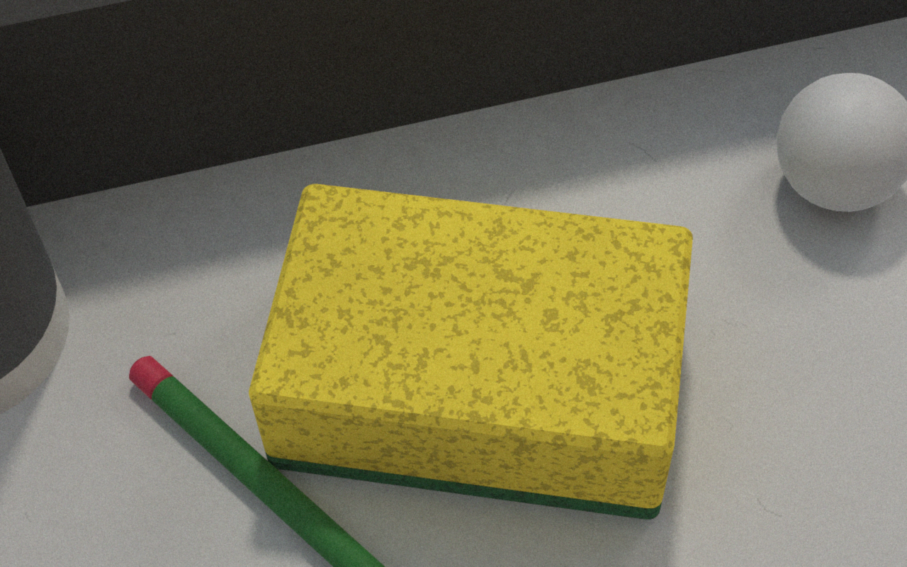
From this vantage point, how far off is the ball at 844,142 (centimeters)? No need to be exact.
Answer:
41
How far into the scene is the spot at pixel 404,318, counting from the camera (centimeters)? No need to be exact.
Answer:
38
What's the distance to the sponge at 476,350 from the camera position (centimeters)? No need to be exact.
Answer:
37
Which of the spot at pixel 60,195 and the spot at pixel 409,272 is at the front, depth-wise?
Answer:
spot at pixel 409,272
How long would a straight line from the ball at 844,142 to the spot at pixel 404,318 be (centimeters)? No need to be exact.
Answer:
13
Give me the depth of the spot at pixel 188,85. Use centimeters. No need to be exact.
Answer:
42
